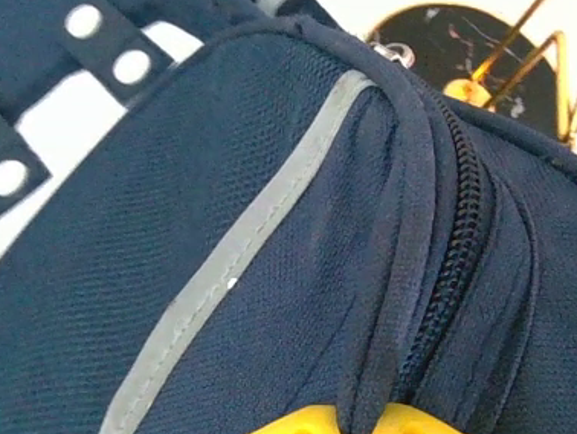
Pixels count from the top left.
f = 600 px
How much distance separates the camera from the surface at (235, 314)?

Approx. 0.143 m.

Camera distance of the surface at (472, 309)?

Approx. 0.107 m.

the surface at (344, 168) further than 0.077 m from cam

Yes.

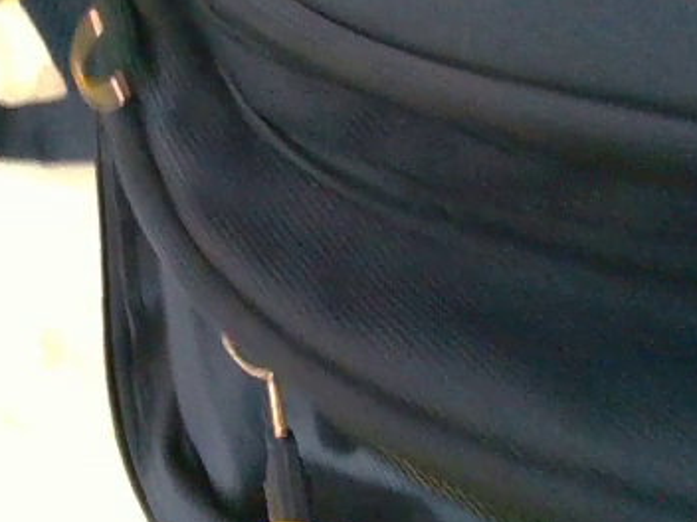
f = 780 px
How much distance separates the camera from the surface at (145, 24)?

Approx. 0.105 m.

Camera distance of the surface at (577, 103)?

Approx. 0.084 m.

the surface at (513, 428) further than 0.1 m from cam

No.

